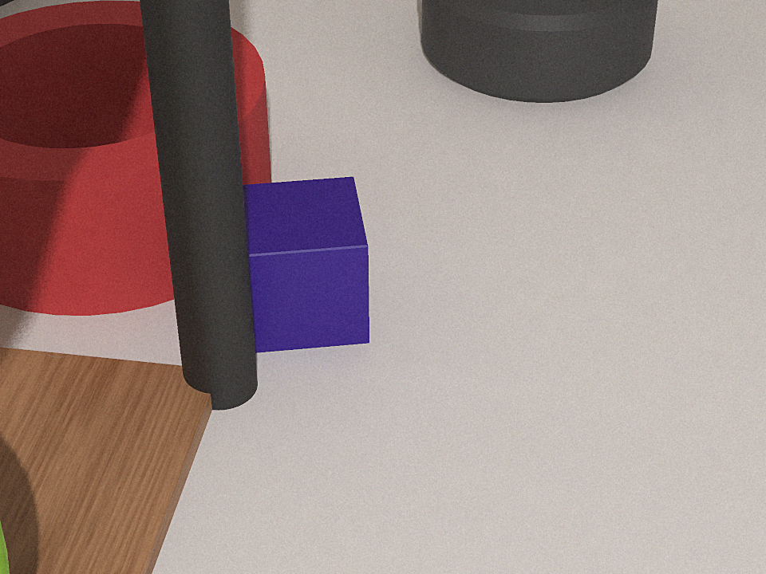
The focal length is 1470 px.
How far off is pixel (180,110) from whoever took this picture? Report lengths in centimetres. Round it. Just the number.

35

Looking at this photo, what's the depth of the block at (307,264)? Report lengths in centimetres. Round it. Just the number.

41

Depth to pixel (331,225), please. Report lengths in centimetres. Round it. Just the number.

41

